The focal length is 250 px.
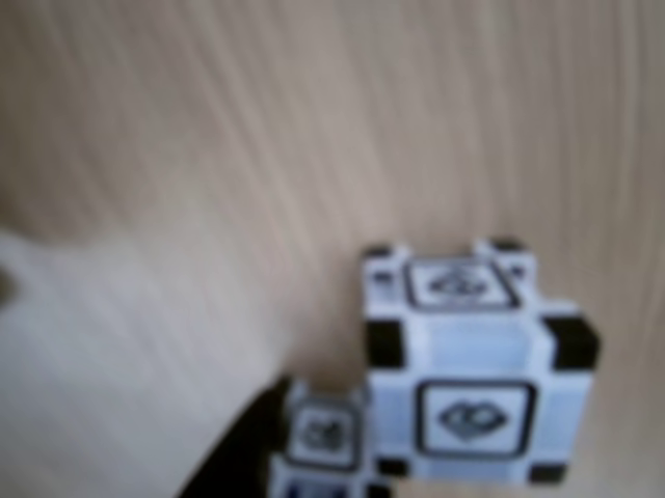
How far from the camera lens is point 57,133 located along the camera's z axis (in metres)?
0.105

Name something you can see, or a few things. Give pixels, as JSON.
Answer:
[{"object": "smaller cube", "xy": [321, 436]}, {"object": "large cube", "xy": [479, 374]}]

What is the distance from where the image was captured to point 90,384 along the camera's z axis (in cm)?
16.3

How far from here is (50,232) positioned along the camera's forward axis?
12.1 cm

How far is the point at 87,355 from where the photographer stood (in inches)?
6.05

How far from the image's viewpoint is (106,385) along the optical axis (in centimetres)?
16.4
